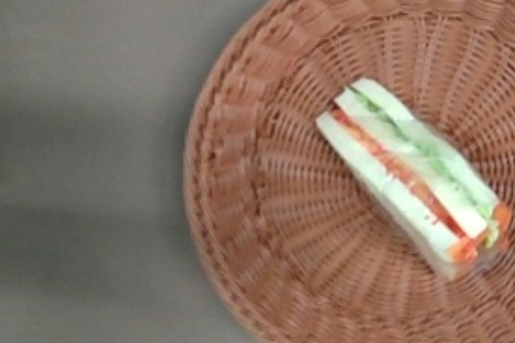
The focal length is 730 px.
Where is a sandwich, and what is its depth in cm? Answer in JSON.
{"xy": [420, 179], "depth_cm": 42.0}
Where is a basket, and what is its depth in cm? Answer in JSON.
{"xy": [487, 53], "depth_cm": 48.3}
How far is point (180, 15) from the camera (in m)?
0.50
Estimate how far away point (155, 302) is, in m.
0.55
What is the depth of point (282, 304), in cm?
51.0
